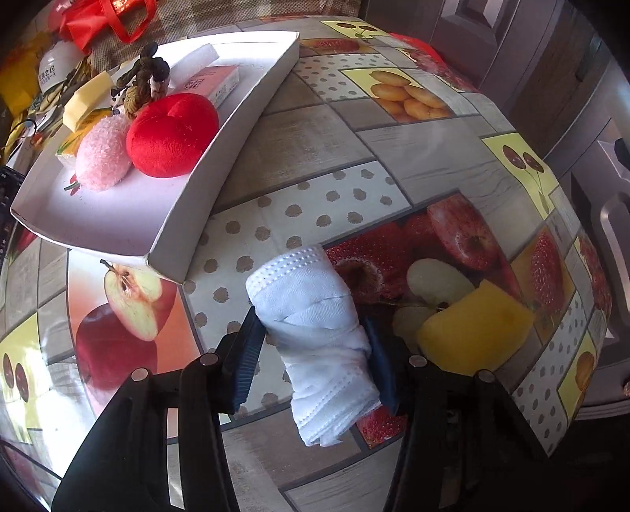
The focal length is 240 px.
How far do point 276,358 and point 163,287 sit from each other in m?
0.08

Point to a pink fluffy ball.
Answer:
(103, 156)

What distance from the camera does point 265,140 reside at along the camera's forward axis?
17.1 centimetres

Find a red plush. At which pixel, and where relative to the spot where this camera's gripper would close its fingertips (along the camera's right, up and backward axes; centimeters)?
(173, 134), offset (-8.0, 10.6, 2.0)

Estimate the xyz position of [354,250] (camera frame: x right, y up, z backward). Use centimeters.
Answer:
(2.5, 0.4, -14.1)

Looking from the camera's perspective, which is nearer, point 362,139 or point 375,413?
point 375,413

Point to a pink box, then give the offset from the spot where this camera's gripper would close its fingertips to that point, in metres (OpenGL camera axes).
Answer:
[220,81], offset (-0.080, 0.189, -0.030)

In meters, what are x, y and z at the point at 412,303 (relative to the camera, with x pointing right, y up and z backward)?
(0.058, -0.027, -0.130)

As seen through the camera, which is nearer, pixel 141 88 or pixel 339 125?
pixel 141 88

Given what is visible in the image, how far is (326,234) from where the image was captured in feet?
0.47

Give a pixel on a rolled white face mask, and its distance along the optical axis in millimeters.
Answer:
(315, 315), 101 millimeters

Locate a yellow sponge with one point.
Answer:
(476,327)

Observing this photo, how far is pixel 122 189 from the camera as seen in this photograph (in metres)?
0.14

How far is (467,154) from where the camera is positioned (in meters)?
0.19

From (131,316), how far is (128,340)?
1.6cm

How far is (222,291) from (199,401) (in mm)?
76

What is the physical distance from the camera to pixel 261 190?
0.500 ft

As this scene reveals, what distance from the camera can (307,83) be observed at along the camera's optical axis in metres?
0.21

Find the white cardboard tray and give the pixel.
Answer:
(243, 118)

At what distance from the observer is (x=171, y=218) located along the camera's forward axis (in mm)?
96

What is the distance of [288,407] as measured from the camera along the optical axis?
107 mm

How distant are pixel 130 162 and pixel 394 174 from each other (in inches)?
8.03

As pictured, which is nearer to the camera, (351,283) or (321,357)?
(321,357)
